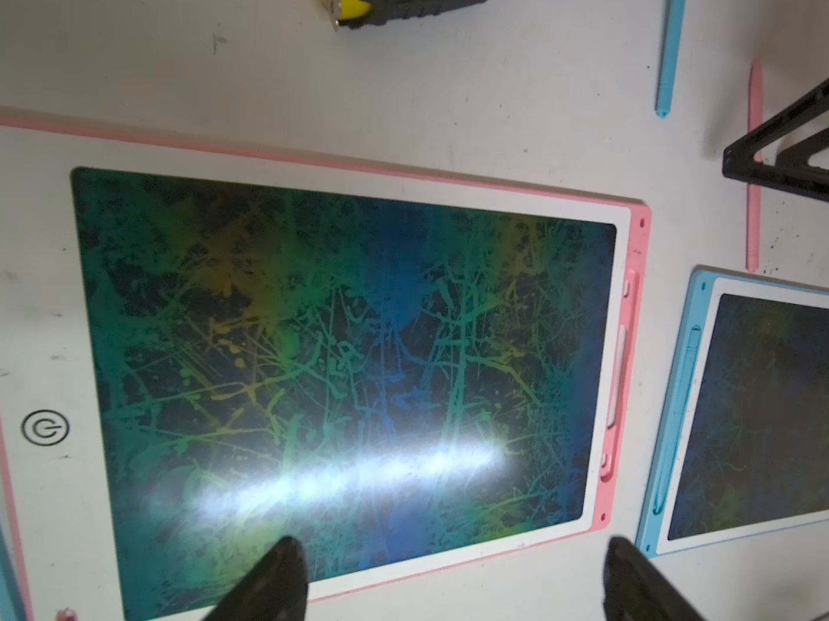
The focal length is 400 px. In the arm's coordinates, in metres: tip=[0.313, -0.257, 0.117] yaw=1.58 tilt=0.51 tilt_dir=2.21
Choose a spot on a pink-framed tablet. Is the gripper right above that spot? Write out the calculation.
Pink-framed tablet: at (325, 352)
Going straight down, the gripper lands at: (366, 413)
Error right in the image ≈ -0.017 m
Error up in the image ≈ 0.028 m
Image right, in the arm's axes = (cos(yaw), sin(yaw)) = (cos(1.58), sin(1.58)) = (-0.009, 1.000)
Image up, in the arm's axes = (-sin(yaw), cos(yaw)) = (-1.000, -0.009)
Move = error right × image right + error up × image up = -0.017 × (-0.009, 1.000) + 0.028 × (-1.000, -0.009) = (-0.028, -0.017) m
Goal = tip + move = (0.313, -0.257) + (-0.028, -0.017) = (0.285, -0.274) m
Length of the move = √((-0.028)² + (-0.017)²) = 0.033 m
Lined up (within 0.02 m)? 0.033 ≥ 0.02, so no
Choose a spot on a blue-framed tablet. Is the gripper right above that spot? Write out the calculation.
Blue-framed tablet: at (789, 357)
Going straight down, the gripper lands at: (366, 413)
Error right in the image ≈ 0.315 m
Error up in the image ≈ -0.004 m
Image right, in the arm's axes = (cos(yaw), sin(yaw)) = (cos(1.58), sin(1.58)) = (-0.009, 1.000)
Image up, in the arm's axes = (-sin(yaw), cos(yaw)) = (-1.000, -0.009)
Move = error right × image right + error up × image up = 0.315 × (-0.009, 1.000) + (-0.004) × (-1.000, -0.009) = (0.001, 0.315) m
Goal = tip + move = (0.313, -0.257) + (0.001, 0.315) = (0.314, 0.058) m
Length of the move = √(0.001² + 0.315²) = 0.315 m
Lined up (within 0.02 m)? 0.315 ≥ 0.02, so no
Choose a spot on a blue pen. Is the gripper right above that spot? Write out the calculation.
Blue pen: at (671, 43)
Going straight down, the gripper lands at: (366, 413)
Error right in the image ≈ 0.168 m
Error up in the image ≈ 0.171 m
Image right, in the arm's axes = (cos(yaw), sin(yaw)) = (cos(1.58), sin(1.58)) = (-0.009, 1.000)
Image up, in the arm's axes = (-sin(yaw), cos(yaw)) = (-1.000, -0.009)
Move = error right × image right + error up × image up = 0.168 × (-0.009, 1.000) + 0.171 × (-1.000, -0.009) = (-0.173, 0.166) m
Goal = tip + move = (0.313, -0.257) + (-0.173, 0.166) = (0.140, -0.091) m
Length of the move = √((-0.173)² + 0.166²) = 0.240 m
Lined up (within 0.02 m)? 0.240 ≥ 0.02, so no
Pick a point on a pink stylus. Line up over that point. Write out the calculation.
Pink stylus: at (758, 67)
Going straight down, the gripper lands at: (366, 413)
Error right in the image ≈ 0.241 m
Error up in the image ≈ 0.172 m
Image right, in the arm's axes = (cos(yaw), sin(yaw)) = (cos(1.58), sin(1.58)) = (-0.009, 1.000)
Image up, in the arm's axes = (-sin(yaw), cos(yaw)) = (-1.000, -0.009)
Move = error right × image right + error up × image up = 0.241 × (-0.009, 1.000) + 0.172 × (-1.000, -0.009) = (-0.174, 0.239) m
Goal = tip + move = (0.313, -0.257) + (-0.174, 0.239) = (0.139, -0.018) m
Length of the move = √((-0.174)² + 0.239²) = 0.296 m
Lined up already (within 0.02 m)? 0.296 ≥ 0.02, so no
